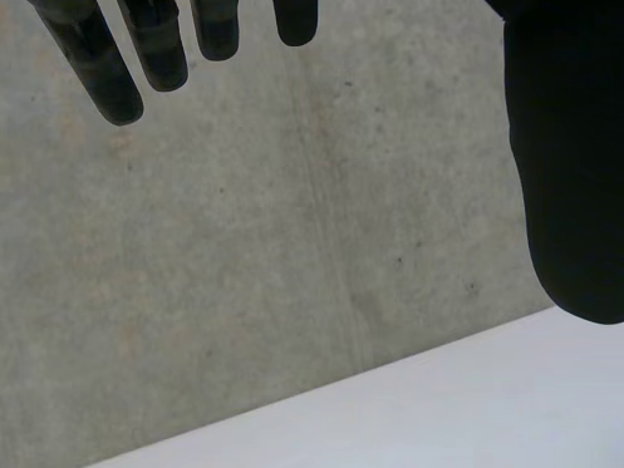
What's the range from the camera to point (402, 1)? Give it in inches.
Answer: around 28.3in
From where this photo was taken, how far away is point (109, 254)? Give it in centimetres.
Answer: around 65.1cm
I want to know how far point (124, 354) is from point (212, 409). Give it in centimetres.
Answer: around 14.7cm
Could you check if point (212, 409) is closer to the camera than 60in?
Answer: yep
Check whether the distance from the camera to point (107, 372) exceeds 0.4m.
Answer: yep
